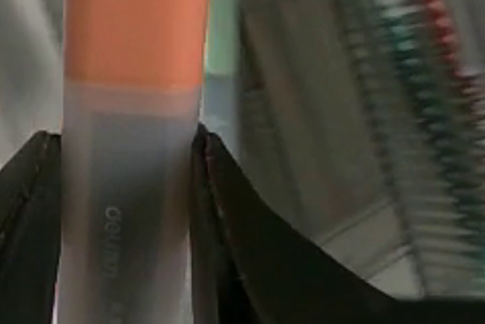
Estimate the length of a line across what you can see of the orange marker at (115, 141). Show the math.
Real span ≈ 2.1 cm
Edges: (64, 139), (190, 144)
Span in the image = √((190 - 64)² + (144 - 139)²) = 126 px
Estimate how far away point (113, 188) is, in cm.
13.1
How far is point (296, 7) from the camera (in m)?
0.380
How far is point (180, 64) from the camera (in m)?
0.125
